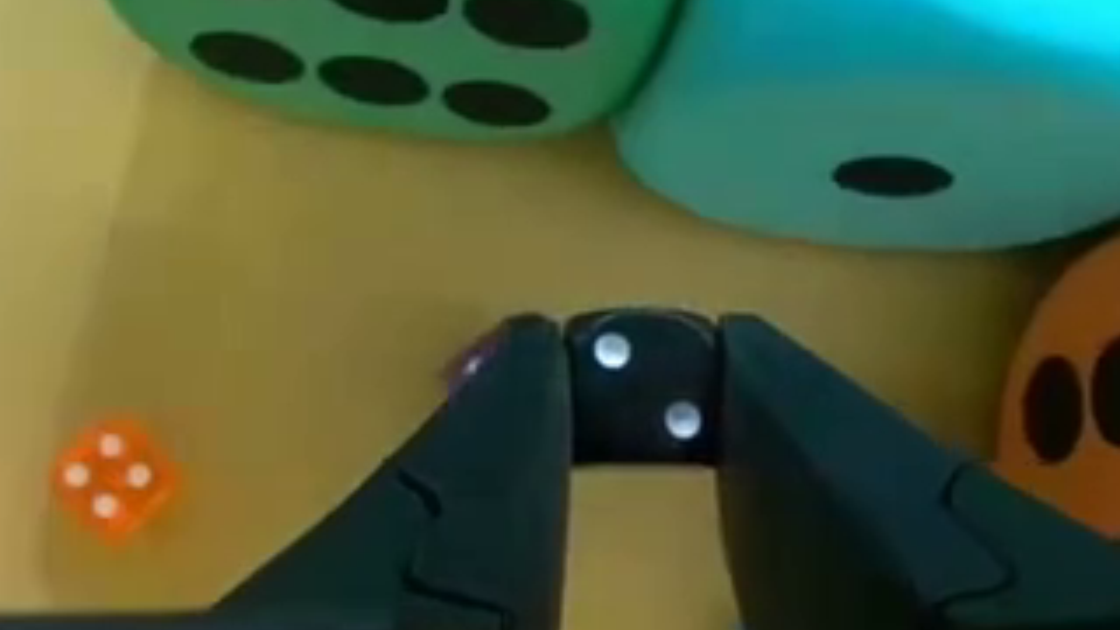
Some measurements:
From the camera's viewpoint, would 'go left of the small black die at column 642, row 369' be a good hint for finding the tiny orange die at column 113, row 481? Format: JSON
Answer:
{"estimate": "yes"}
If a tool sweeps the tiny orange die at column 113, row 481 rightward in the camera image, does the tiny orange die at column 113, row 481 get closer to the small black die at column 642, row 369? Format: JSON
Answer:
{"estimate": "yes"}
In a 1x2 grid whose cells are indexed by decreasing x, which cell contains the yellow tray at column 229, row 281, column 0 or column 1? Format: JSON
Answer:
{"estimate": "column 1"}
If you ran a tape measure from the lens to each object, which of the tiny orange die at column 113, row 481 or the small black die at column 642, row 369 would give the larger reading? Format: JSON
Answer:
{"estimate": "the tiny orange die"}
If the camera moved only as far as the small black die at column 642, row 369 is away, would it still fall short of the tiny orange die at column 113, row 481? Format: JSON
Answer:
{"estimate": "yes"}
